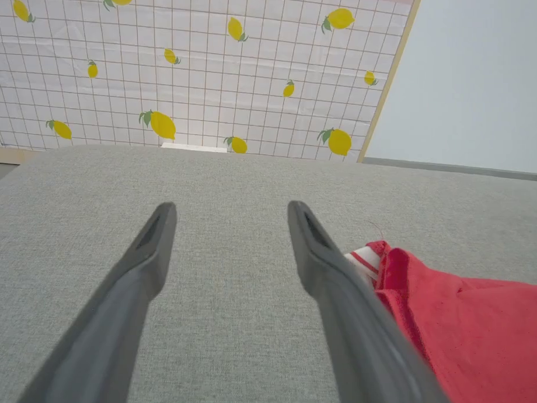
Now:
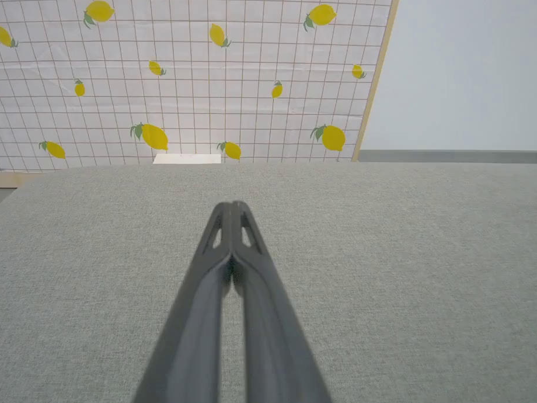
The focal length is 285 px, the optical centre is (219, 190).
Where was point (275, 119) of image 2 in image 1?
[284, 118]
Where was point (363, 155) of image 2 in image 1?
[367, 161]
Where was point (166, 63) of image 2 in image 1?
[181, 53]
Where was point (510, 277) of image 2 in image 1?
[513, 280]
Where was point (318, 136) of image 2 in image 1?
[325, 139]
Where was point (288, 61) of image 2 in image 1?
[303, 61]
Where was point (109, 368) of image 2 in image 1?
hidden
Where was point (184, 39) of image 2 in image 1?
[201, 30]
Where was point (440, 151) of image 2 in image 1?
[442, 165]
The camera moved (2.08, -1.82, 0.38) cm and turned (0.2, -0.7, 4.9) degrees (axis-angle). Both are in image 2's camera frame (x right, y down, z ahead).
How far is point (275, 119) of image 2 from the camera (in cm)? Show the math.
Same point in image 1: (284, 118)
Lens distortion: small
Corrected for the turn = (284, 118) rotated by (-0.2, 0.7, -4.9) degrees = (281, 113)
Shift in x = 281 - 275 = 6 px, too small to triangulate
Estimated depth ≈ 90.1 cm
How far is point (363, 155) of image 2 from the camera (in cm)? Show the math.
Same point in image 1: (367, 161)
Lens distortion: small
Corrected for the turn = (367, 161) rotated by (-0.2, 0.7, -4.9) degrees = (368, 149)
Shift in y = 149 - 155 = -6 px, too small to triangulate
Estimated depth ≈ 112.3 cm
